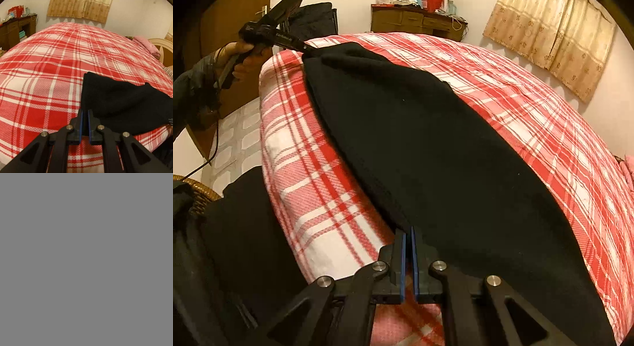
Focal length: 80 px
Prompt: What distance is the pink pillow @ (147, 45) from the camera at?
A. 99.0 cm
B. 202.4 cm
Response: A

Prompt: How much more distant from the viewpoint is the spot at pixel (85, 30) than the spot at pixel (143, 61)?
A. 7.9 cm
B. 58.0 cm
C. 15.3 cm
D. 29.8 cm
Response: C

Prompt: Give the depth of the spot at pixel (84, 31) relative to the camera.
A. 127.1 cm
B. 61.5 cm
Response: B

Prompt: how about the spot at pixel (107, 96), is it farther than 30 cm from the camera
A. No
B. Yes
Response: A

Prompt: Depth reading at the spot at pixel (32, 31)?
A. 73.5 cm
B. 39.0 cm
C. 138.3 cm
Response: C

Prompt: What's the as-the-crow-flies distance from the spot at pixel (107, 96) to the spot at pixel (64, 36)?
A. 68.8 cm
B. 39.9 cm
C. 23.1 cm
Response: B

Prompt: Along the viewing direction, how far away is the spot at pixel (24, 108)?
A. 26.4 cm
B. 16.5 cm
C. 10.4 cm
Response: C

